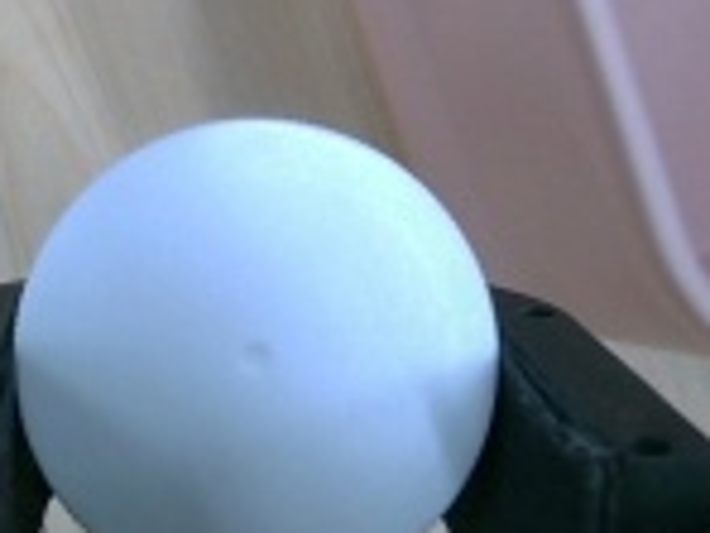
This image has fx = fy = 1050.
- Taking depth into account, what's the distance between the point at x=179, y=213 and the white ball at x=256, y=357?
- Approx. 0.013 m.
- depth from camera for the white ball at x=256, y=357
- Approx. 0.080 m.
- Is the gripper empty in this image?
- No, it is not.
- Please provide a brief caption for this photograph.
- White ball held between black gripper jaws
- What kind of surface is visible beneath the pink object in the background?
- A light wood-look surface
